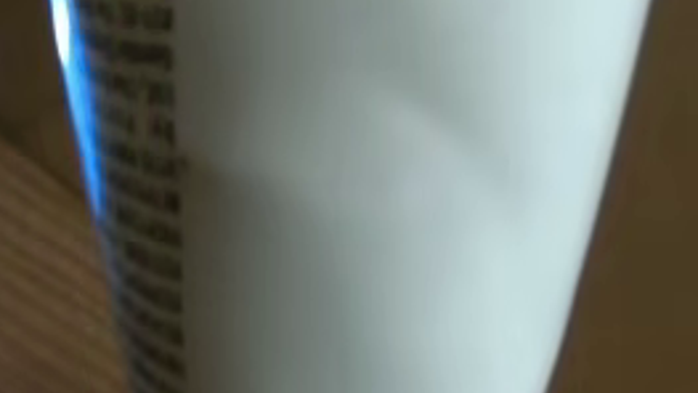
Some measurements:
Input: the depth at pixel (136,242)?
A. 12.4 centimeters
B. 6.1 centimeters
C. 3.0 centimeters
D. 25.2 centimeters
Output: B.
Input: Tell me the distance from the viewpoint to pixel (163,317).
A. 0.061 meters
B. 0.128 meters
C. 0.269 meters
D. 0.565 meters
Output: A.
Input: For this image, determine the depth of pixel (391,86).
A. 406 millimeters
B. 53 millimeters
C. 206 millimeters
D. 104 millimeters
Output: B.
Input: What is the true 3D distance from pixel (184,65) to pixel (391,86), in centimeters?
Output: 1.3 centimeters
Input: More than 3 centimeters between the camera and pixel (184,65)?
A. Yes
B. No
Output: A.
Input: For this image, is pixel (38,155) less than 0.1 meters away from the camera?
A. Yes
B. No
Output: B.
